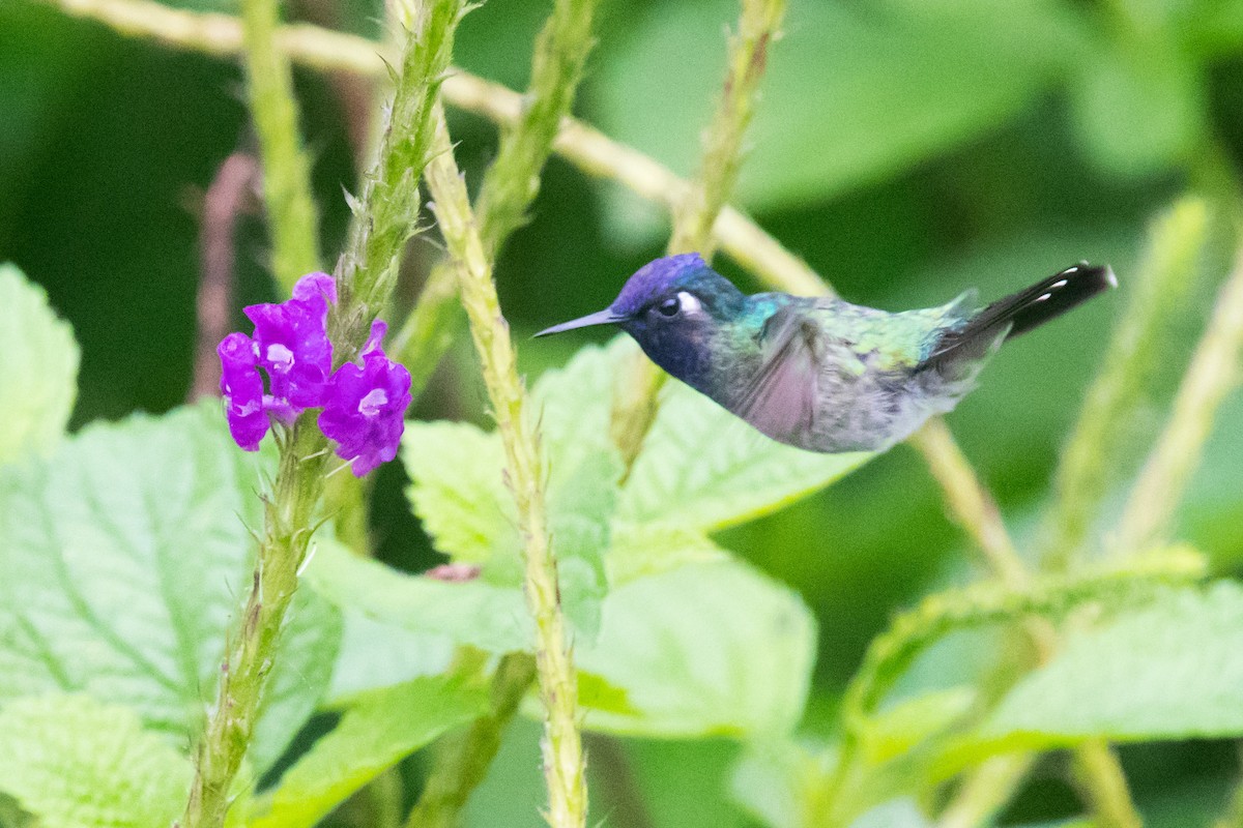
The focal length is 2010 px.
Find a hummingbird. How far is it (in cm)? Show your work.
Pixel: (825, 348)
Edge pixels: (541, 333), (1113, 284)
Apparent size = √((1113 − 541)² + (333 − 284)²) = 574 px
Real size ≈ 8.4 cm
Distance = focal length × real size / apparent size = 2010 × 8.4 / 574 = 29.4 cm
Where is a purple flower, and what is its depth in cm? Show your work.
Pixel: (311, 378)
Edge pixels: (229, 335), (400, 430)
Apparent size = √((400 − 229)² + (430 − 335)²) = 196 px
Real size ≈ 2.2 cm
Distance = focal length × real size / apparent size = 2010 × 2.2 / 196 = 22.6 cm
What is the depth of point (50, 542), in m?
0.32
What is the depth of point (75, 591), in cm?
30.8
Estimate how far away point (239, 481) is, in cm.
31.7
